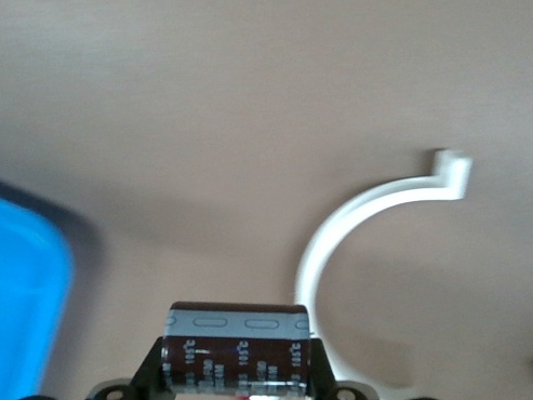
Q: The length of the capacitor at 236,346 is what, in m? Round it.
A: 0.05 m.
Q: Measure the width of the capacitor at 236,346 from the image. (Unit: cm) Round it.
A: 3 cm.
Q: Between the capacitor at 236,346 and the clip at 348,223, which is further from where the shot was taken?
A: The clip.
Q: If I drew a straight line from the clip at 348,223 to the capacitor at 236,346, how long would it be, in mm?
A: 138 mm.
